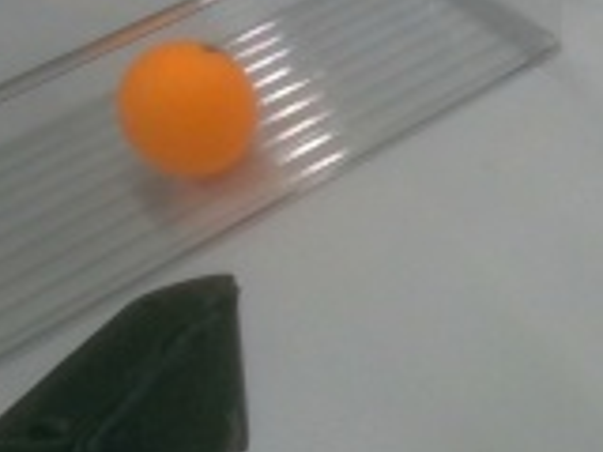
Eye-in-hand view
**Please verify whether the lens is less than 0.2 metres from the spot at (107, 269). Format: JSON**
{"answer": false}

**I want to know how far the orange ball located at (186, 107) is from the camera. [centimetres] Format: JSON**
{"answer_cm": 25}

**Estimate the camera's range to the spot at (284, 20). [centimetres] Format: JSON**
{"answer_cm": 32}

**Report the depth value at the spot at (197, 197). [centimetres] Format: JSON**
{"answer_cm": 27}

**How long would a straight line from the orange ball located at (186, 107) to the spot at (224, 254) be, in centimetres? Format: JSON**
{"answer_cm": 4}

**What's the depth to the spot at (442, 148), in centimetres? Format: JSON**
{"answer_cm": 26}

